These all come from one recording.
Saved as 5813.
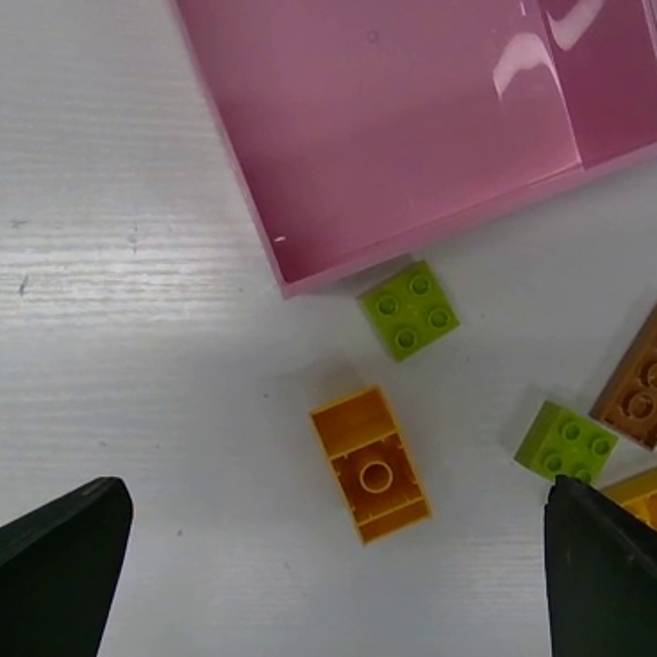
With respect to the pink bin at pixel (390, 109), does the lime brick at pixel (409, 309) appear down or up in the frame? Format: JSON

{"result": "down"}

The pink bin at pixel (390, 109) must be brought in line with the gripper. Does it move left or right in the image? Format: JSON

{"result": "left"}

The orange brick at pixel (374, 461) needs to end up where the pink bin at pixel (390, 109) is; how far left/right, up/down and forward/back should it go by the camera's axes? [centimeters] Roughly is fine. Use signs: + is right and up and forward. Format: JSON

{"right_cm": 1, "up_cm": 15, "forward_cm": 1}

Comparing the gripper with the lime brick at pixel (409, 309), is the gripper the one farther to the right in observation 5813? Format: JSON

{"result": false}

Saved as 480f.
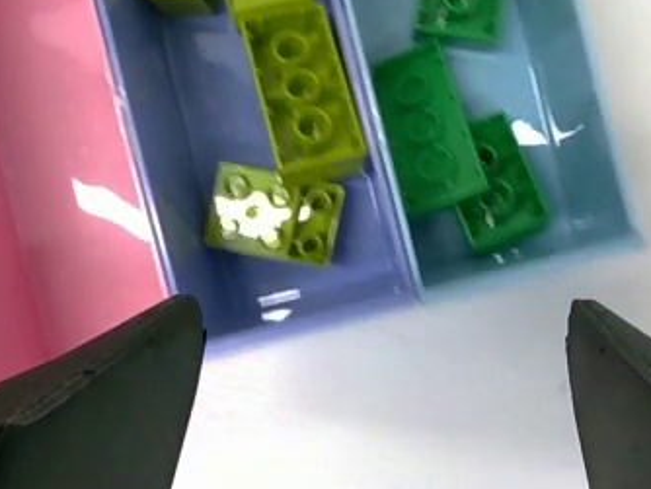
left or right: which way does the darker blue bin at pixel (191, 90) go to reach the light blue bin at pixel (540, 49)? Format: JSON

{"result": "right"}

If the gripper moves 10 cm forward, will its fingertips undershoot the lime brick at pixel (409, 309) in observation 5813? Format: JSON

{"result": true}

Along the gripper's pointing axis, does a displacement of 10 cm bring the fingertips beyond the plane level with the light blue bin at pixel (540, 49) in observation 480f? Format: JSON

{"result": false}

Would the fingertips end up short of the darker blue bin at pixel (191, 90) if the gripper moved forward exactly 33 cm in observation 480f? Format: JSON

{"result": false}

